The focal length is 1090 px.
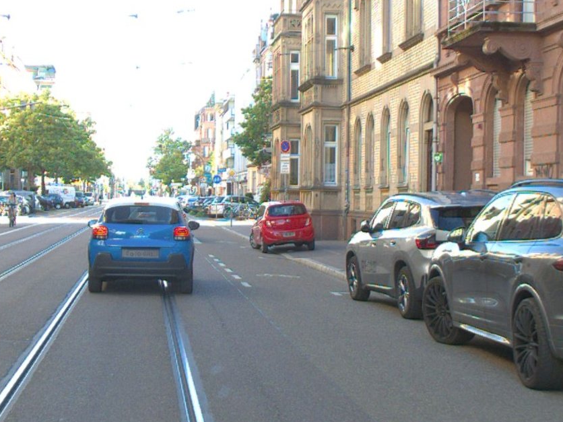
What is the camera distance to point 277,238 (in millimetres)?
32674

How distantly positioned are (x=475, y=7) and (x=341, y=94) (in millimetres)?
15299

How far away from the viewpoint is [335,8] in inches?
1537

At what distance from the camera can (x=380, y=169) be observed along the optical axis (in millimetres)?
33452

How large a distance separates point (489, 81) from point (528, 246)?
1366 cm

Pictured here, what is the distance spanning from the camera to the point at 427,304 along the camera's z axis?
12.5 m

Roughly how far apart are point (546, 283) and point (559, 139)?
10642 mm

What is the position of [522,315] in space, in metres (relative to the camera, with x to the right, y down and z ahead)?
(2.09, 0.87, 9.72)

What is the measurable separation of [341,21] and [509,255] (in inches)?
1171

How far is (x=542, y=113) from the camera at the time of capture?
65.9ft

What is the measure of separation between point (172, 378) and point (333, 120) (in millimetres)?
30352

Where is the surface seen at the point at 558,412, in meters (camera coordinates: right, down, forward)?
(2.03, 1.41, 8.29)

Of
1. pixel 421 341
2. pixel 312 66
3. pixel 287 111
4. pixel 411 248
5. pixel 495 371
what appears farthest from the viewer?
pixel 287 111

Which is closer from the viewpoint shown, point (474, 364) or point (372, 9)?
point (474, 364)

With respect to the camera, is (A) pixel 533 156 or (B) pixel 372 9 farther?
(B) pixel 372 9

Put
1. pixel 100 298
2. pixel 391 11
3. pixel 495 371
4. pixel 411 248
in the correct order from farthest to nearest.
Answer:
pixel 391 11, pixel 100 298, pixel 411 248, pixel 495 371

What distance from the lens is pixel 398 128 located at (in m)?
31.1

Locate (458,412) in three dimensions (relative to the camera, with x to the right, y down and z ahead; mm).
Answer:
(1281, 1394, 8107)

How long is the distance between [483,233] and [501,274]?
144cm

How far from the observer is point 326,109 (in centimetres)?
3906

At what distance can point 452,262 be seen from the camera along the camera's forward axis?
462 inches

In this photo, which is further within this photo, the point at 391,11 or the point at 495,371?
the point at 391,11

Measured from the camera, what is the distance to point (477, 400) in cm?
870
